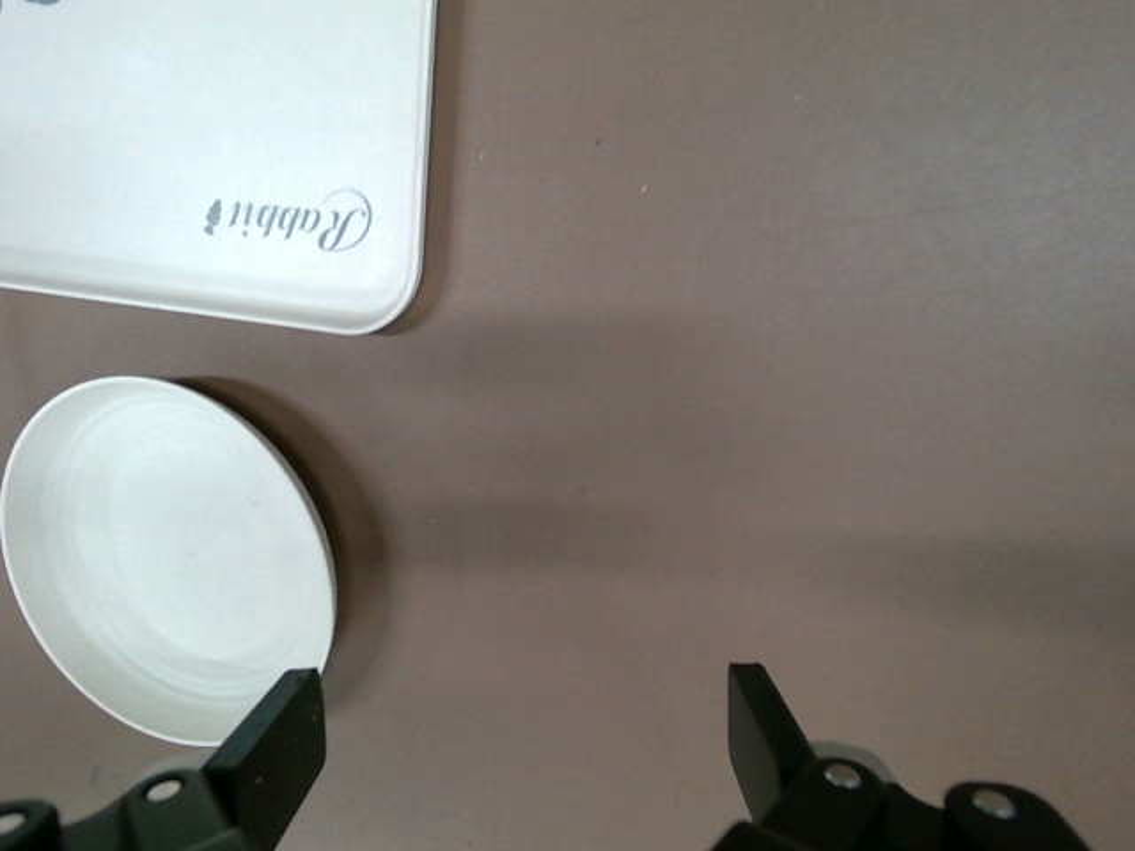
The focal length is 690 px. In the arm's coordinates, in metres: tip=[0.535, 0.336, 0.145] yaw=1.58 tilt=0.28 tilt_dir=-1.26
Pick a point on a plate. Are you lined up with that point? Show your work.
Plate: pixel (167, 554)
Going straight down, the gripper lands at: (630, 501)
Offset right in the picture ≈ -0.249 m
Offset up in the picture ≈ -0.044 m
Picture right, in the arm's axes = (cos(yaw), sin(yaw)) = (cos(1.58), sin(1.58)) = (-0.009, 1.000)
Picture up, in the arm's axes = (-sin(yaw), cos(yaw)) = (-1.000, -0.009)
Move = offset right × picture right + offset up × picture up = -0.249 × (-0.009, 1.000) + (-0.044) × (-1.000, -0.009) = (0.046, -0.249) m
Goal = tip + move = (0.535, 0.336) + (0.046, -0.249) = (0.581, 0.087) m
Distance to move = √(0.046² + (-0.249)²) = 0.253 m
Lined up (within 0.02 m)? 0.253 ≥ 0.02, so no
